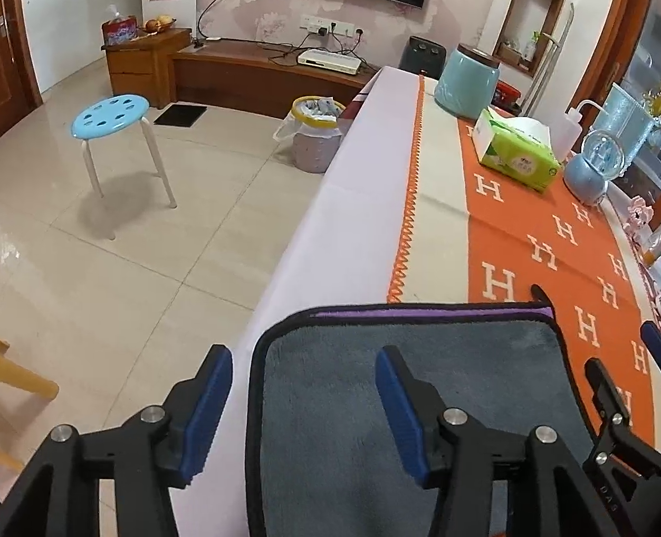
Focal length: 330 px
Question: Guess how far the spot at x=51, y=92 is from the lens.
[a] 1.16 meters
[b] 2.94 meters
[c] 1.85 meters
Answer: [c]

Question: The spot at x=172, y=20 and the spot at x=53, y=262: which one is nearer to the camera?
[a] the spot at x=53, y=262
[b] the spot at x=172, y=20
Answer: [a]

Question: How far back from the lens is the spot at x=392, y=383?
[a] 0.45 meters
[b] 0.10 meters
[c] 0.27 meters
[d] 0.16 meters
Answer: [b]

Question: Please report the distance between the lens and the spot at x=196, y=260.
[a] 4.55 meters
[b] 9.03 meters
[c] 2.30 meters
[d] 1.16 meters
Answer: [d]

Question: The spot at x=172, y=20 and the spot at x=196, y=260: distance?
[a] 0.54 meters
[b] 1.76 meters
[c] 3.15 meters
[d] 0.98 meters
Answer: [b]

